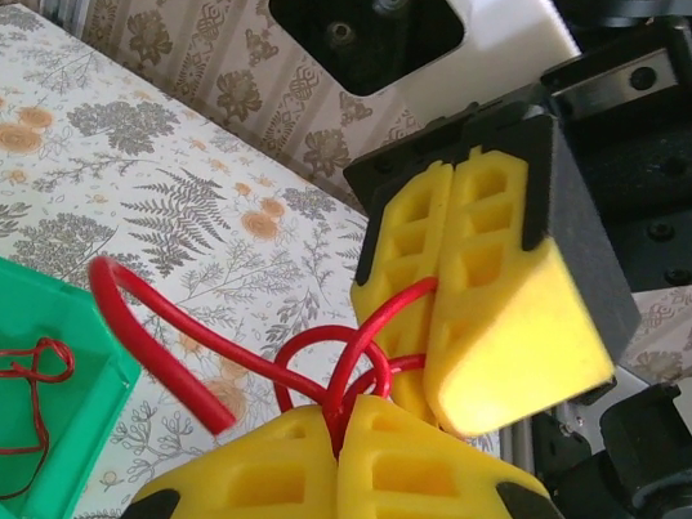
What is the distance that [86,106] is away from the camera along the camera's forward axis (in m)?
0.516

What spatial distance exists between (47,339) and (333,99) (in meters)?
0.461

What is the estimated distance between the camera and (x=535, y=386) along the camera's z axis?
0.326ft

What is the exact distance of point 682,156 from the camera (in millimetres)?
126

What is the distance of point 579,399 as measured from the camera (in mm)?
588

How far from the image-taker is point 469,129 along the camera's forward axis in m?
0.133

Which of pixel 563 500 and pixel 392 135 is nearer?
pixel 563 500

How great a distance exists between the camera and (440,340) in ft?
0.323

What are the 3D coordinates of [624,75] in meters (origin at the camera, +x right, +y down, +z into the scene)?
(0.070, -0.046, 0.126)

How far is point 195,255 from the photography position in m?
0.451

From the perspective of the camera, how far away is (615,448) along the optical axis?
40.6 centimetres

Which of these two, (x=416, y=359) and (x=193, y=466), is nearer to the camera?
(x=193, y=466)

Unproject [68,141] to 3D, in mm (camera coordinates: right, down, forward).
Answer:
(-266, -114, 466)

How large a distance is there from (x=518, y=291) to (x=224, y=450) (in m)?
0.058

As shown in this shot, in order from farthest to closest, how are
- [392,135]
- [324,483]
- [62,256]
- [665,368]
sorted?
[665,368] > [392,135] > [62,256] > [324,483]

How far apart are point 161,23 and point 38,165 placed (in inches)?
12.15

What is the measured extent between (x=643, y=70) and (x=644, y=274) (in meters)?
0.055

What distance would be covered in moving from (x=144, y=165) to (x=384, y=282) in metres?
0.446

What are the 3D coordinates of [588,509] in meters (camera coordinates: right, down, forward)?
(0.200, 0.207, 0.425)

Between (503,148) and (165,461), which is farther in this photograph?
(165,461)

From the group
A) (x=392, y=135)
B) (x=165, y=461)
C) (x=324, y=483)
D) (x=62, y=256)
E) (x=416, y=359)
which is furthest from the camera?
(x=392, y=135)

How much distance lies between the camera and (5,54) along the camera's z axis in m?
0.506

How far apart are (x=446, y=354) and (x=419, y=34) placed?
0.083 m
